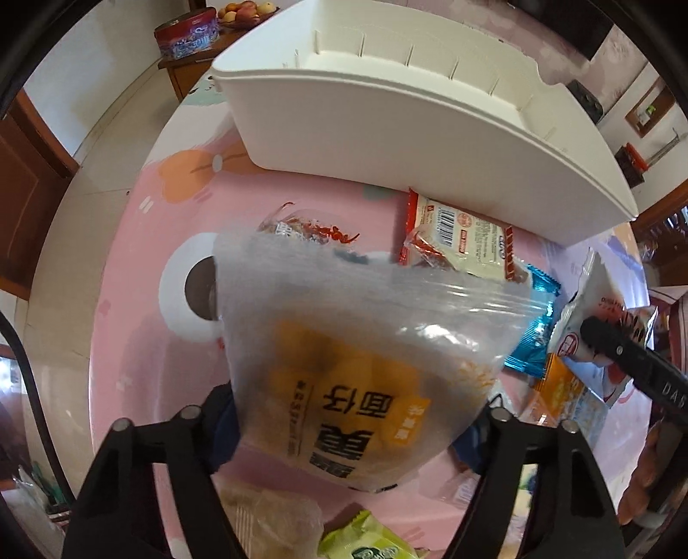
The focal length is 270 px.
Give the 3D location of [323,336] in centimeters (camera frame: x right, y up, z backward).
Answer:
(-0.5, -1.2, -7.0)

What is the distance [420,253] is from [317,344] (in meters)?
0.106

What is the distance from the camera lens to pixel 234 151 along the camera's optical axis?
0.600 ft

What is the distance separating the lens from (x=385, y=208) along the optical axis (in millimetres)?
175

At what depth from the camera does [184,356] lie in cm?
13.8

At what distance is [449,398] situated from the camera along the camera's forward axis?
0.221 ft

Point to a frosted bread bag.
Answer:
(344, 344)

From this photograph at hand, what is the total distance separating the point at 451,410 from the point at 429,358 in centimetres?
2.0

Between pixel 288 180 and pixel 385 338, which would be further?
pixel 288 180

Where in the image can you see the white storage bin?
(430, 142)

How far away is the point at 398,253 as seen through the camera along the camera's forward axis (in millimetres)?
165

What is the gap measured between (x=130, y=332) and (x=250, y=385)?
0.426 feet

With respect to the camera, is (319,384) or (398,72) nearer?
(319,384)

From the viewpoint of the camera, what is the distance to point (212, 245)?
0.519 ft

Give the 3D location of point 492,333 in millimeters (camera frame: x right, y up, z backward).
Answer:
(42, -12, -66)

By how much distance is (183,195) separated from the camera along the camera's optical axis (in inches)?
6.64

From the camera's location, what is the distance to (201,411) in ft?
0.239

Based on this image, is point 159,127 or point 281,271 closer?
point 281,271

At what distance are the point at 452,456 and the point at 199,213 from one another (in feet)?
0.778
